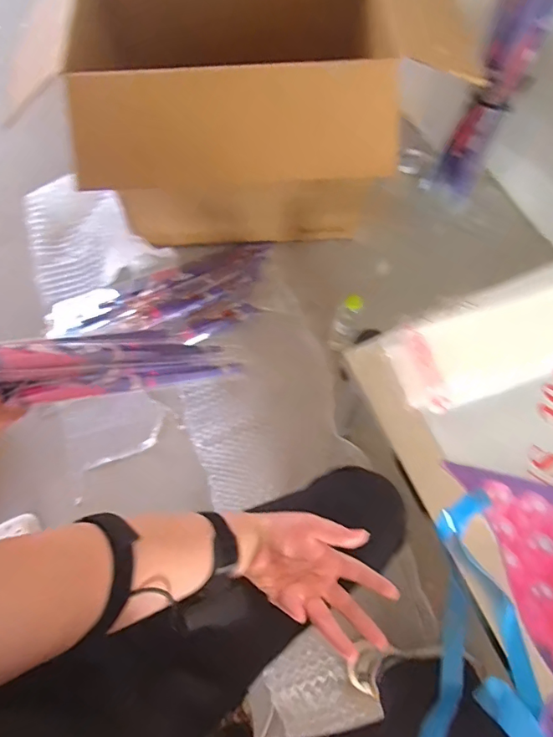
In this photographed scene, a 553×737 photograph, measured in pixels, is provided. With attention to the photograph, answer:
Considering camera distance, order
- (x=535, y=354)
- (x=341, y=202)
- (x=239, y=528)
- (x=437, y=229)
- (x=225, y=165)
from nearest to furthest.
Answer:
(x=239, y=528)
(x=535, y=354)
(x=225, y=165)
(x=341, y=202)
(x=437, y=229)

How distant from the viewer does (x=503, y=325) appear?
2.232 feet

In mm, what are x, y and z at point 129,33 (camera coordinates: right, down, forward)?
(-333, -757, 1033)

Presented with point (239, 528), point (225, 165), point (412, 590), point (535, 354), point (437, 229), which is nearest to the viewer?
point (239, 528)

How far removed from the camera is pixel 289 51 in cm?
117.9

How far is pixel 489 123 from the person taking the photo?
1.06 meters

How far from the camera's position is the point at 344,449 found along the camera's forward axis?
1101 millimetres

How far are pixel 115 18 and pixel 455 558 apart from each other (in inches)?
47.75

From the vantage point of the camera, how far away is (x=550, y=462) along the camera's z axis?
0.63 meters

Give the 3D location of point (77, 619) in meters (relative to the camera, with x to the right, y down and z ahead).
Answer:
(-0.142, 0.178, 0.342)

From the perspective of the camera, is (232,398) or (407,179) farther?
(407,179)

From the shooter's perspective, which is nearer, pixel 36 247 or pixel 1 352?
pixel 1 352

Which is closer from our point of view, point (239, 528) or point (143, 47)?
point (239, 528)

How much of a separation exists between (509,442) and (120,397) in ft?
2.73

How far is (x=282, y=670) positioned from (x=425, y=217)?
114.7cm

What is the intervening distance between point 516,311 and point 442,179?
0.72 m

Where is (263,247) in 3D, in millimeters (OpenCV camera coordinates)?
(-36, -323, 1240)

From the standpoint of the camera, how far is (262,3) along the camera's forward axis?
3.541ft

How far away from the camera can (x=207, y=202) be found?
113.5 cm

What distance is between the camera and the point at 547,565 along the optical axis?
1.928 ft

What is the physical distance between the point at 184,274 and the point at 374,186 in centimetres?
58.3

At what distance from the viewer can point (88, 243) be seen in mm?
1261

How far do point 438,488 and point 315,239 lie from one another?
2.691ft
